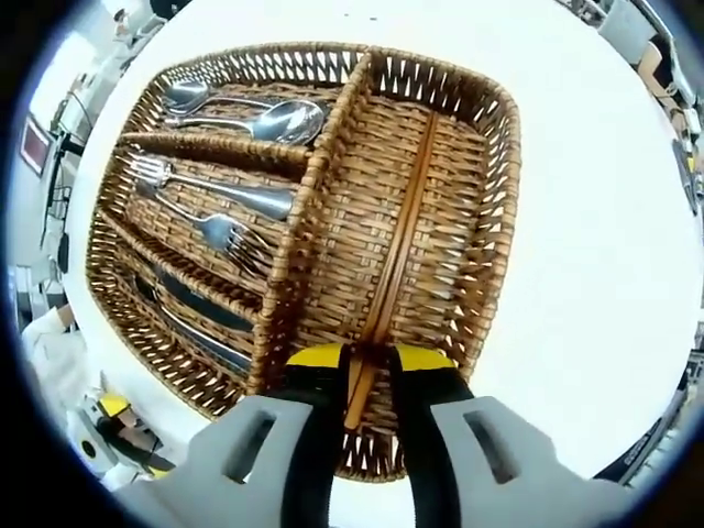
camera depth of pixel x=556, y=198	5.5 inches
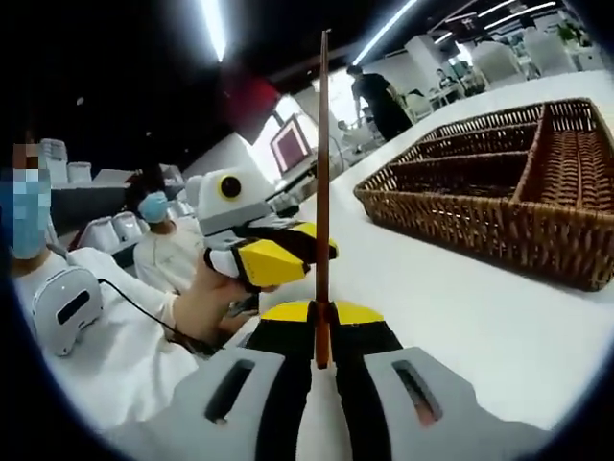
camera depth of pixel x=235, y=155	148.5 inches
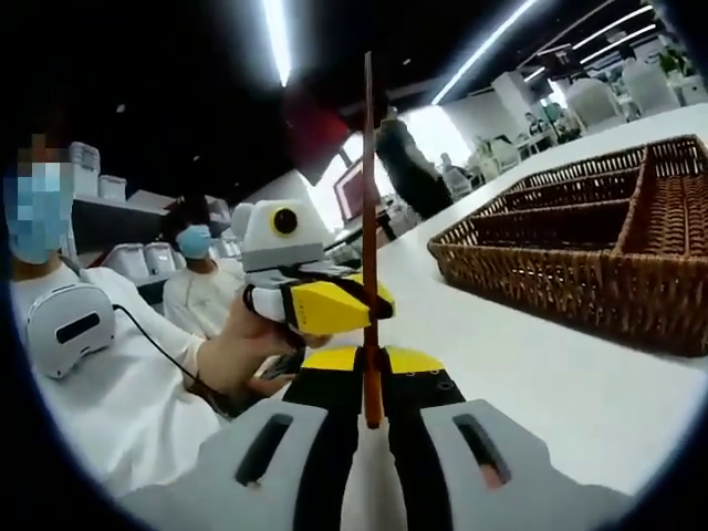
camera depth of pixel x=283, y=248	7.9 inches
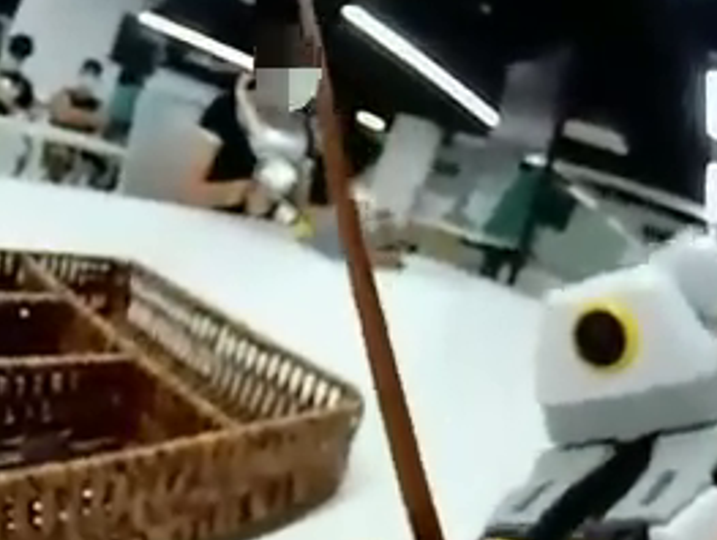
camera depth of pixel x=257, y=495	9.0 inches
